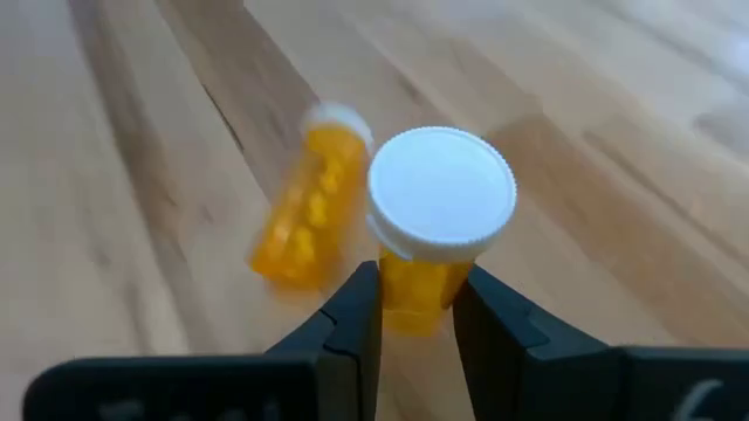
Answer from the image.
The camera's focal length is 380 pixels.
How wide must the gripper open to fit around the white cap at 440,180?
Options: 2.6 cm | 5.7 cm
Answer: 2.6 cm
